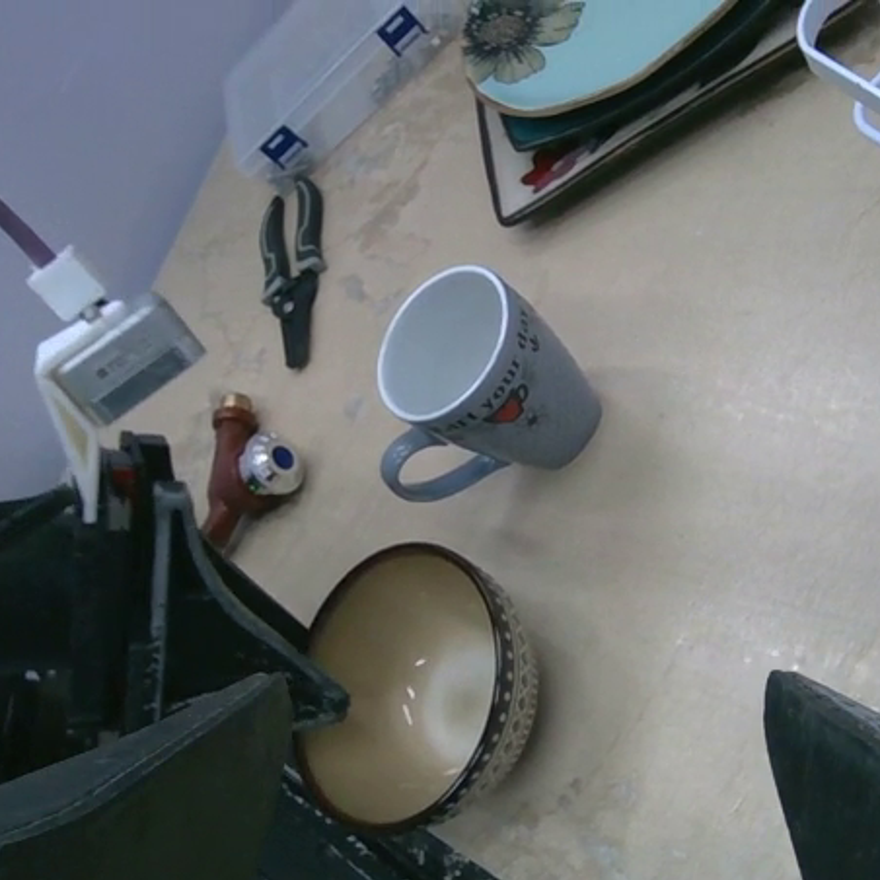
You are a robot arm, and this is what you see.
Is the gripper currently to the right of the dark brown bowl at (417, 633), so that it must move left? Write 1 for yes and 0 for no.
1

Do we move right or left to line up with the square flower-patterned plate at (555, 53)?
right

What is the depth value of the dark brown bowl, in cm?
about 37.9cm

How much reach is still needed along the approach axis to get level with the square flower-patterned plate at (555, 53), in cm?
about 40.8cm

